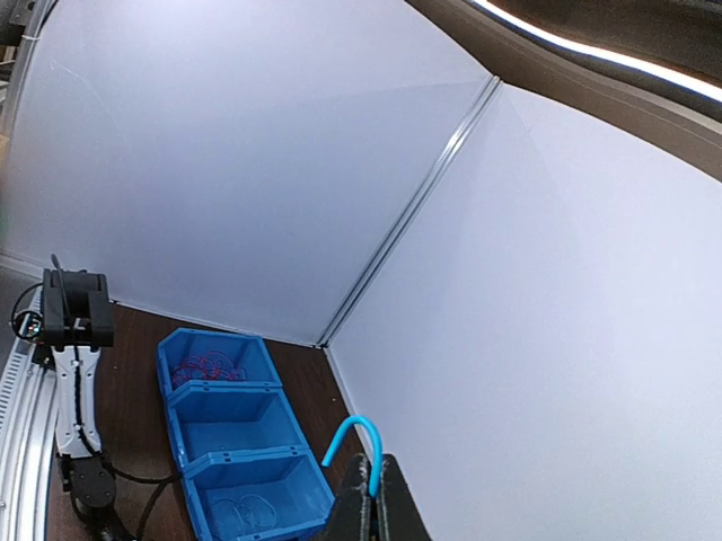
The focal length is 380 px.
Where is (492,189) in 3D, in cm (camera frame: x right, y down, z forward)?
(29.0, -18.0, 84.0)

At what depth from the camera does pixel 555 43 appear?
216.0 cm

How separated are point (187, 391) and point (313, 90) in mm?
668

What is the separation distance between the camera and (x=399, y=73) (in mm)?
817

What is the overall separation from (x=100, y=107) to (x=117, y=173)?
154 millimetres

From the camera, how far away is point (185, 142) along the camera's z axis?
0.735m

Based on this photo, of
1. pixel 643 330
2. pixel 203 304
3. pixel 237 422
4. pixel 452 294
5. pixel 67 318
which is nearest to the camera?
pixel 67 318

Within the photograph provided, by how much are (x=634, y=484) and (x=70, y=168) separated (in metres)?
1.227

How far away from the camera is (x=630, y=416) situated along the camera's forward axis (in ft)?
1.572

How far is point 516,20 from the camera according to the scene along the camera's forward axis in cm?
223.0

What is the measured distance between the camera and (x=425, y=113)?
35.38 inches

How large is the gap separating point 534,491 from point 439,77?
36.53 inches

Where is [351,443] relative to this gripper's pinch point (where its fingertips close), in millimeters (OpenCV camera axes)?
(-39, 386, 800)

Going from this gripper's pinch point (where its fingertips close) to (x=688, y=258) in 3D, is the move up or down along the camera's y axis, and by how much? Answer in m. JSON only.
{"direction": "up", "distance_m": 0.069}

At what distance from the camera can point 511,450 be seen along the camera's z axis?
0.631 meters

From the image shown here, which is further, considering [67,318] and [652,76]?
[652,76]

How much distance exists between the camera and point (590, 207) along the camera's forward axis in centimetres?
62.9

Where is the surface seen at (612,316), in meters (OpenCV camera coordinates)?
(0.416, 0.082, 0.554)

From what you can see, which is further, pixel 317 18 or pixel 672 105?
pixel 672 105

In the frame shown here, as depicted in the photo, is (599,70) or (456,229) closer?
(456,229)

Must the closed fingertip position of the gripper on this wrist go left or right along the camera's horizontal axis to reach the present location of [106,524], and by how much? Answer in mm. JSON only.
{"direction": "left", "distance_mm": 339}

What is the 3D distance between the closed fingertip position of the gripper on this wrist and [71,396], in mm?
461

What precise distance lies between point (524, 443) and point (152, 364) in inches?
30.77

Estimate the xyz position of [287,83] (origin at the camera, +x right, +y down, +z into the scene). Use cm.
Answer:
(-17.0, -39.4, 74.5)

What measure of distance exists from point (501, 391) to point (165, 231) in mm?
827

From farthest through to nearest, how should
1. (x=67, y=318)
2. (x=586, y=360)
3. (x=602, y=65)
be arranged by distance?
(x=602, y=65), (x=586, y=360), (x=67, y=318)

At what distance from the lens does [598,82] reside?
2171mm
